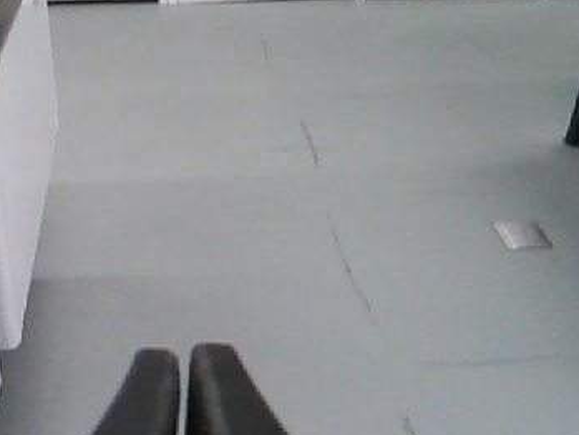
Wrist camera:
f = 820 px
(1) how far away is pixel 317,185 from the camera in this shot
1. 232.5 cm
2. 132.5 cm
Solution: 1
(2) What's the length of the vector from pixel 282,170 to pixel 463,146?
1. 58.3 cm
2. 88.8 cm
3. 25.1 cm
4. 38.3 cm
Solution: 1
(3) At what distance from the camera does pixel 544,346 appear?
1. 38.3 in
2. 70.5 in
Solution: 2
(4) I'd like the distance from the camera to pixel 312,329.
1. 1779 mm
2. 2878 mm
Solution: 1
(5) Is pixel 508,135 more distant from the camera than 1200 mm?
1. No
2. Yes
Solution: 2
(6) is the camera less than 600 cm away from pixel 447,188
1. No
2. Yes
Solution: 2
